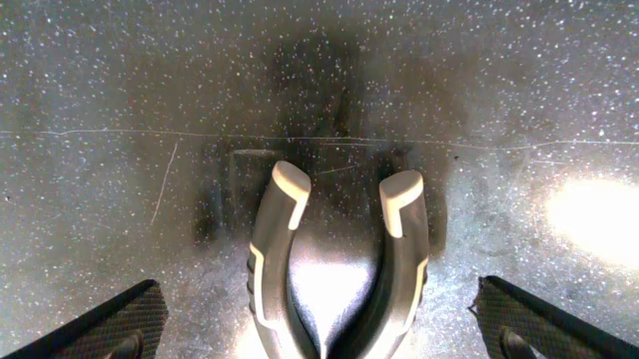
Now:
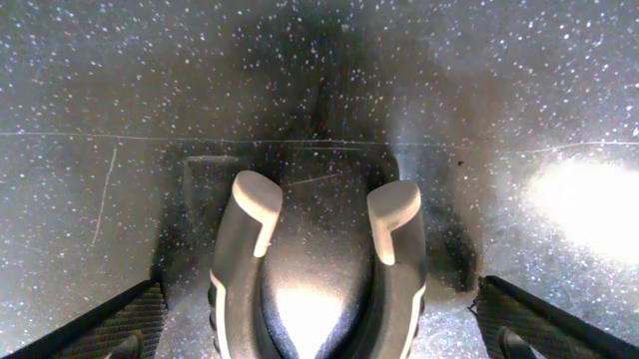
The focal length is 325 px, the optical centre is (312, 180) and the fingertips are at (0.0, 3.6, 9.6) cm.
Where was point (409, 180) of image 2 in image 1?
[414, 171]
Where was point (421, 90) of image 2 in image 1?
[423, 97]
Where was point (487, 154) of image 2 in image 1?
[478, 150]
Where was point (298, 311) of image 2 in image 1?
[319, 285]
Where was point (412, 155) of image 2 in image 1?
[416, 150]
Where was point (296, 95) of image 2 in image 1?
[322, 101]
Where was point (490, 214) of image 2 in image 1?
[482, 202]
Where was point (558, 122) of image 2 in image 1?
[536, 124]
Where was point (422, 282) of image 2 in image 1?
[426, 255]
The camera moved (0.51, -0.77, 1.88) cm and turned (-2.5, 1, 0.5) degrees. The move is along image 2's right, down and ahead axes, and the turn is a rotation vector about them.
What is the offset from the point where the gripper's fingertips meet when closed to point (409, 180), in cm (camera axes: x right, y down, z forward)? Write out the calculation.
Same point in image 1: (414, 171)
Lens distortion: small
Without the rotation = (414, 171) rotated by (2.5, -1, -0.5) degrees = (408, 156)
Shift in y = 156 - 180 = -24 px
Pixels from centre = 156 - 180 = -24 px
Depth = (focal length · move down - pixels from centre · move ahead) / shift = (325 · (-0.77) - (-24) · 1.88) / (-24) = (-250.25 - (-45.12)) / (-24) = -205.13 / (-24) = 8.5 cm
Right of the camera = (x - centre x) · depth / focal length = (409 - 312) · 8.5 / 325 = 2.5 cm
Down from the camera = (y - centre y) · depth / focal length = (180 - 180) · 8.5 / 325 = 0.0 cm
Offset = (right, down, depth) - fingertips = (2.5, 0.0, 8.5) - (0.0, 3.6, 9.6) = (2.5, -3.6, -1.1) cm
Is that point where the fingertips would close? no
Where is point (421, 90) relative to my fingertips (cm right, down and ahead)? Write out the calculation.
Same point in image 1: (423, 97)
Lens distortion: small
Without the rotation = (423, 97) rotated by (2.5, -1, -0.5) degrees = (417, 81)
Shift in y = 81 - 90 = -9 px, too small to triangulate
Depth ≈ 7.9 cm
Right of the camera = (x - centre x) · depth / focal length = (421 - 312) · 7.9 / 325 = 2.6 cm
Down from the camera = (y - centre y) · depth / focal length = (90 - 180) · 7.9 / 325 = -2.2 cm
Offset = (right, down, depth) - fingertips = (2.6, -2.2, 7.9) - (0.0, 3.6, 9.6) = (2.6, -5.8, -1.7) cm
Is that point where the fingertips would close? no
